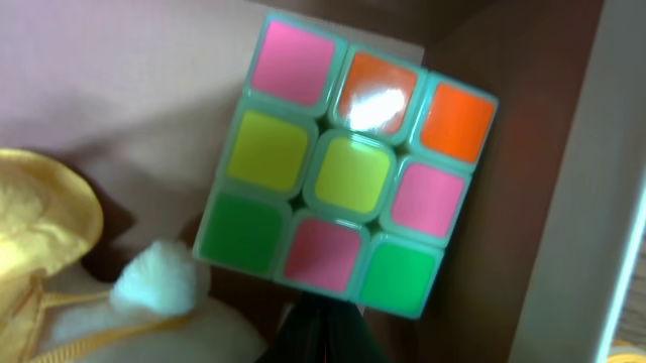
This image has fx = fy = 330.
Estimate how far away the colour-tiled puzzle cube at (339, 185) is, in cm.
7.5
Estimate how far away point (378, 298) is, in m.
0.08
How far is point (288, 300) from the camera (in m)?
0.14
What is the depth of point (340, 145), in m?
0.07
